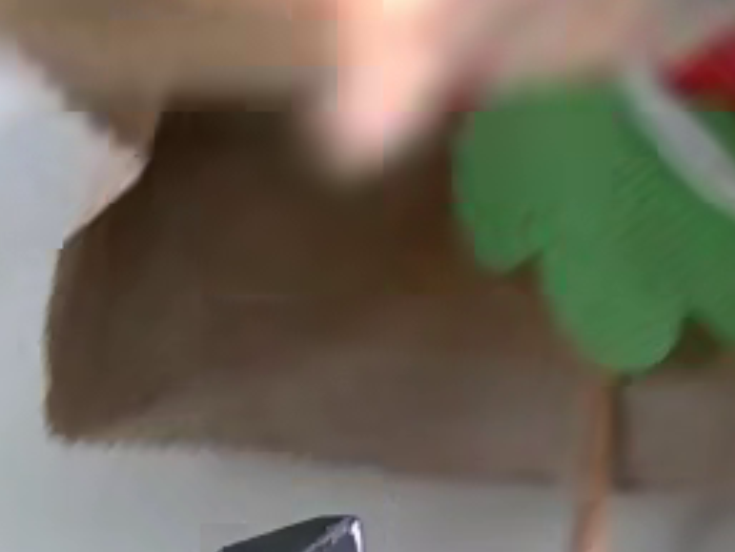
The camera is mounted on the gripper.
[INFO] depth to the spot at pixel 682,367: 14 cm
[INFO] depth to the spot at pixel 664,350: 14 cm
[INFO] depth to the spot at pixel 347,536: 10 cm
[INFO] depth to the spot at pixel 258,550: 9 cm
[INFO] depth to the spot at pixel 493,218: 15 cm
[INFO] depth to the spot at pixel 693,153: 15 cm
